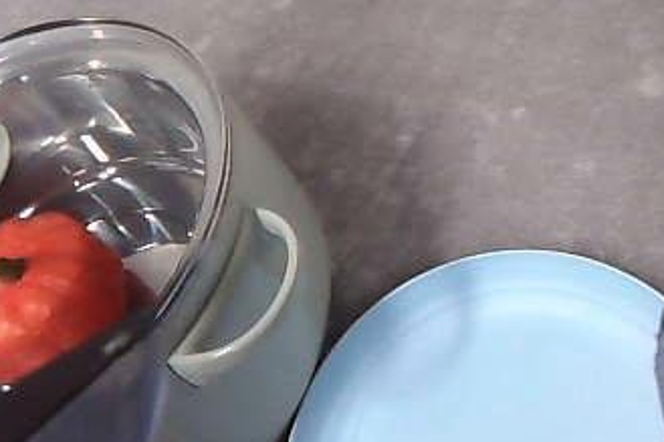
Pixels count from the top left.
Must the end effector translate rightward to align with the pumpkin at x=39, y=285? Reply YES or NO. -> NO
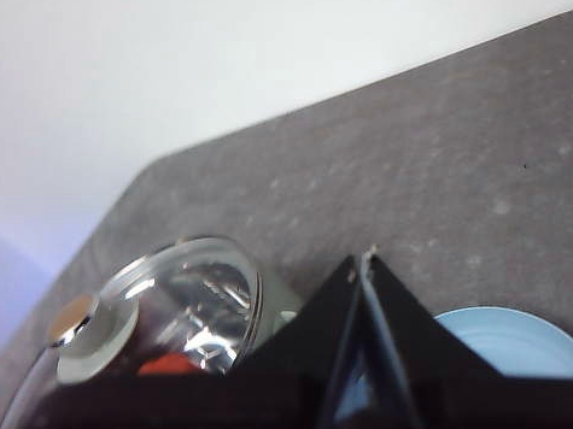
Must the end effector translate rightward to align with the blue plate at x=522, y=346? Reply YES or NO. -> YES
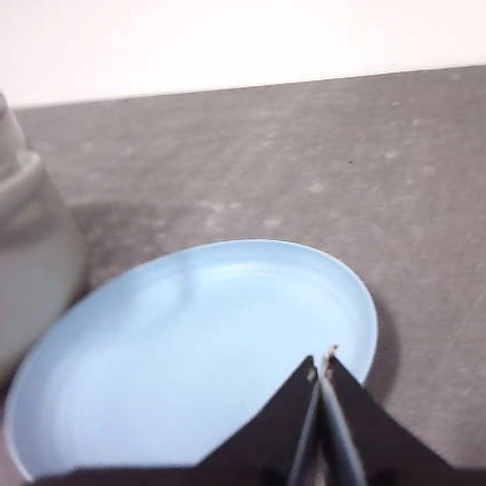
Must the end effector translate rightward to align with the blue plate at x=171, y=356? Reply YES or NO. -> NO
